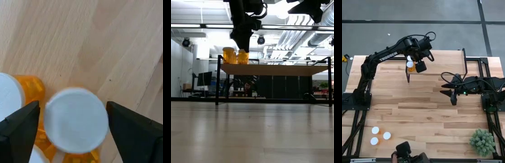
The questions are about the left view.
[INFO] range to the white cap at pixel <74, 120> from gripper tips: 0.019m
